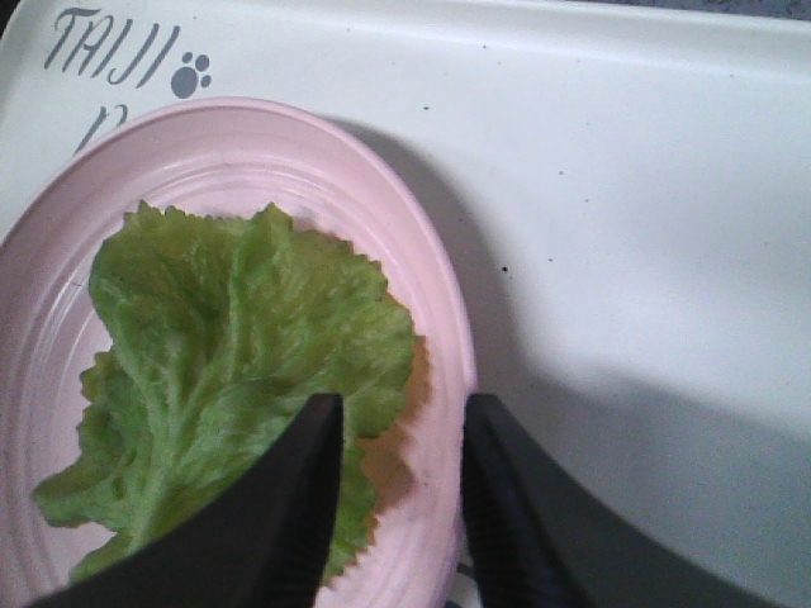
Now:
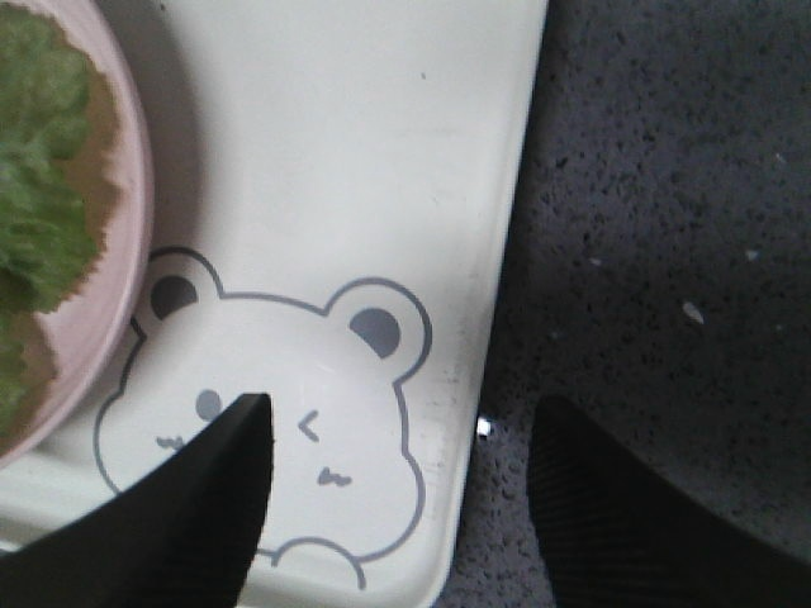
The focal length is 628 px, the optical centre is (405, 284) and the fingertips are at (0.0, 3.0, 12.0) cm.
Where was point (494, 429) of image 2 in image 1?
out of view
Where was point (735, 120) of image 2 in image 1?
out of view
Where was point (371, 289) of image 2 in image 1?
out of view
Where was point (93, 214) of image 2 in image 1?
[372, 499]
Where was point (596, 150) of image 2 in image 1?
out of view
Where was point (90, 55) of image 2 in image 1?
[414, 312]
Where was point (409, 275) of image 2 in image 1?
out of view
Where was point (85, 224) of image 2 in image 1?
[366, 513]
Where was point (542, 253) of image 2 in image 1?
out of view
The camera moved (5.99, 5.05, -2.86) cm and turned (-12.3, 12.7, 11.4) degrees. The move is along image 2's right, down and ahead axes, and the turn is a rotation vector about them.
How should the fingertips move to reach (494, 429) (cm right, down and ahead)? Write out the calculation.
Match in image 1: out of view, so can't triangulate
Depth by eye ≈ 19.0 cm
Right of the camera = (x - centre x) * depth / focal length = (494 - 405) * 19.0 / 628 = 2.7 cm
Down from the camera = (y - centre y) * depth / focal length = (429 - 284) * 19.0 / 628 = 4.4 cm
From the fingertips = (right, down, depth) - fingertips = (2.7, 4.4, 19.0) - (0.0, 3.0, 12.0) = (2.7, 1.4, 7.0) cm
Between the fingers? no
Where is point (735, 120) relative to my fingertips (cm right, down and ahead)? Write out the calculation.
Match in image 1: out of view, so can't triangulate
Depth by eye ≈ 17.2 cm
Right of the camera ≈ 8.9 cm
Down from the camera ≈ -4.4 cm
From the fingertips = (right, down, depth) - fingertips = (8.9, -4.4, 17.2) - (0.0, 3.0, 12.0) = (8.9, -7.4, 5.2) cm
Between the fingers? no
